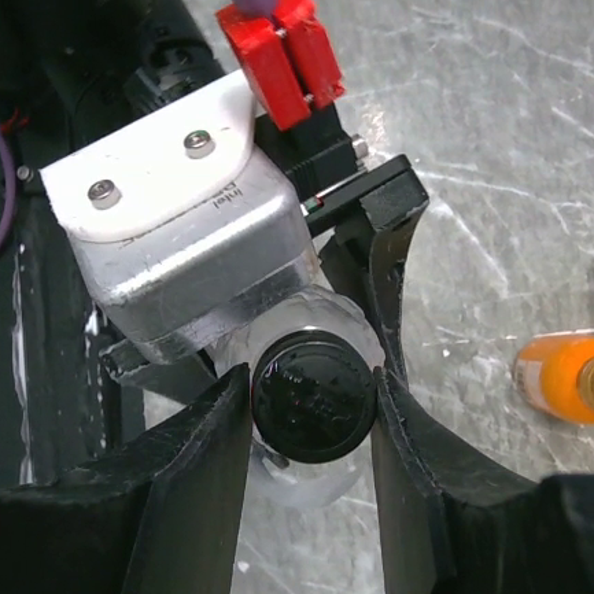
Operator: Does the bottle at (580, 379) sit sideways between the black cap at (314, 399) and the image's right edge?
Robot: yes
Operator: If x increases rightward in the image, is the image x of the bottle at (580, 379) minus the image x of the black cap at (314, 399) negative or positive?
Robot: positive
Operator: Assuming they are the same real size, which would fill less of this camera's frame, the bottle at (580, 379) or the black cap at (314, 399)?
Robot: the bottle
